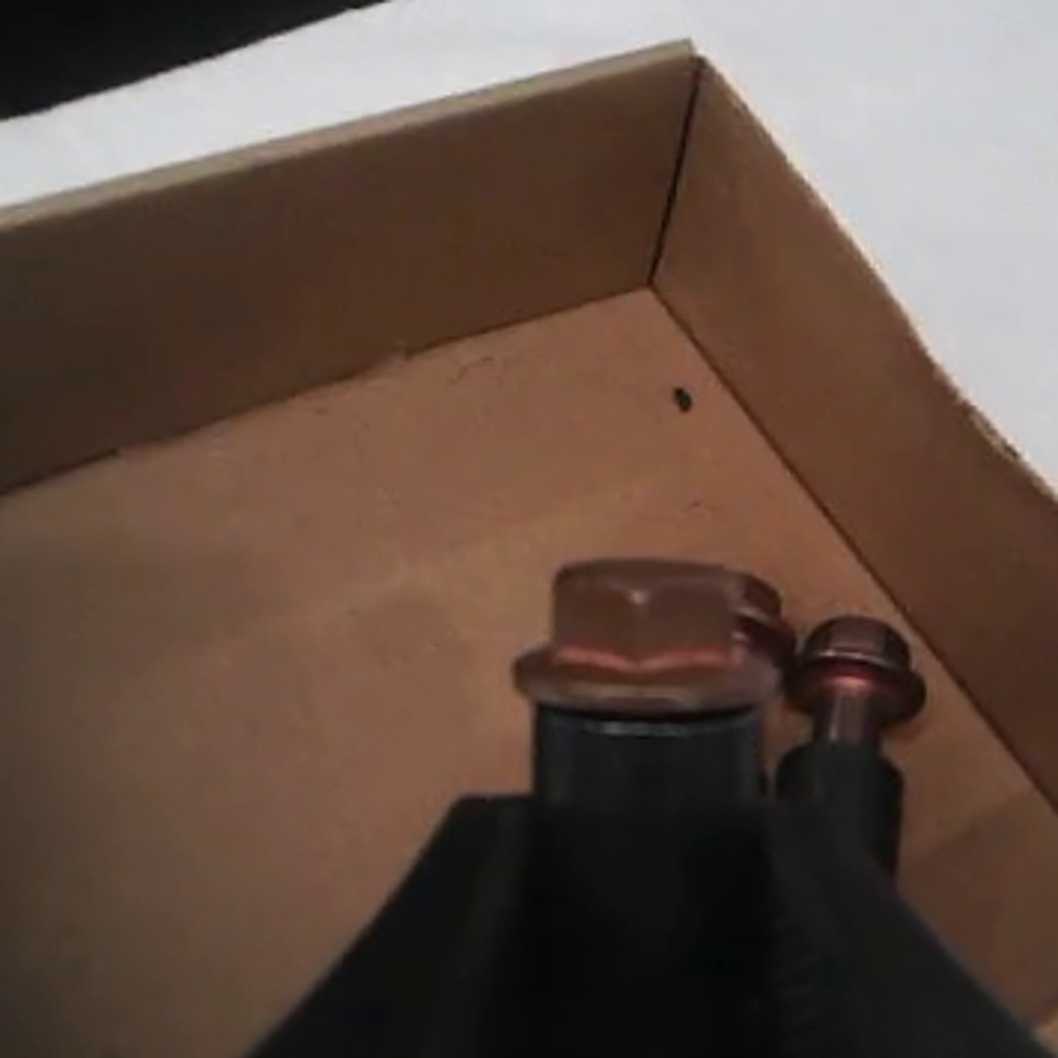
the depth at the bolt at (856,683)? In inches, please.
8.4 inches
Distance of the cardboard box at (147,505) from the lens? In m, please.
0.225 meters
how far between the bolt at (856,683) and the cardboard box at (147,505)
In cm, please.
11.0 centimeters
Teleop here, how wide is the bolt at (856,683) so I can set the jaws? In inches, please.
0.7 inches
